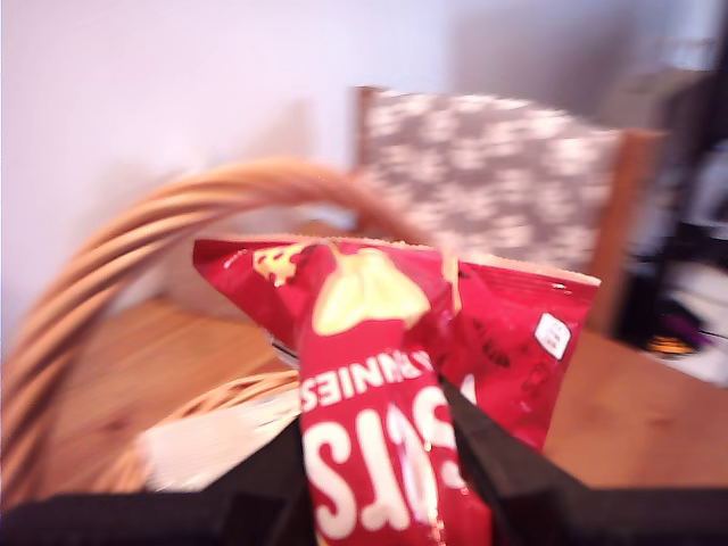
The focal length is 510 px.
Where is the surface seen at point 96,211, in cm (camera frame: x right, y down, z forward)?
(-26.9, -6.7, 50.5)

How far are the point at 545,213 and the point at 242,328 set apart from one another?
0.323m

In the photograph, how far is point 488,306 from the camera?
0.473ft

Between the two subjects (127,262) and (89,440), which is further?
(89,440)

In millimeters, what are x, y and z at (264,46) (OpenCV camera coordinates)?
(-118, -255, 566)

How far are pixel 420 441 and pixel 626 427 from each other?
0.350m

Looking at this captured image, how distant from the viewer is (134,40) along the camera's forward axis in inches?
18.65

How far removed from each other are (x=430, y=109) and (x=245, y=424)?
41.7cm

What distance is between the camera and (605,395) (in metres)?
0.406

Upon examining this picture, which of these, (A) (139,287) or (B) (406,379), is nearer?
(B) (406,379)

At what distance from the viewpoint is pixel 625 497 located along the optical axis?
0.183ft

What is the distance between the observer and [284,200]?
5.76 inches

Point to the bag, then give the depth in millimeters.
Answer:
(393,375), 91 millimeters

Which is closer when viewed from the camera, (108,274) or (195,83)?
(108,274)

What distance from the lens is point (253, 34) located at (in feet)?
1.809

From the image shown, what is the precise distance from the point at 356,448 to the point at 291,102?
0.591m

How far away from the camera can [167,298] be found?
58.2 cm

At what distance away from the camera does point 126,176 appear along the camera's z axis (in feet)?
1.685
